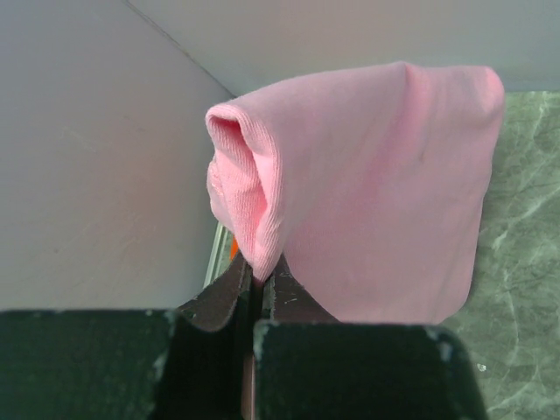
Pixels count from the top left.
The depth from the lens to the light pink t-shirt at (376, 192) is one hundred eighty-six millimetres.
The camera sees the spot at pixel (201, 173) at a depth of five hundred eight millimetres.
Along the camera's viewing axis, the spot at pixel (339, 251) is one hundred seventy-two millimetres out.
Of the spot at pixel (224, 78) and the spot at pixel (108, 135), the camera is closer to the spot at pixel (108, 135).
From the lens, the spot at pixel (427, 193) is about two hundred fourteen millimetres away.
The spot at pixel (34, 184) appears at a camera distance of three hundred twenty millimetres.
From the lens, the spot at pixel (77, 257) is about three hundred sixty-four millimetres away.
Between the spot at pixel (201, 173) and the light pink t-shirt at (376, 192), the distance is three hundred sixty-five millimetres.
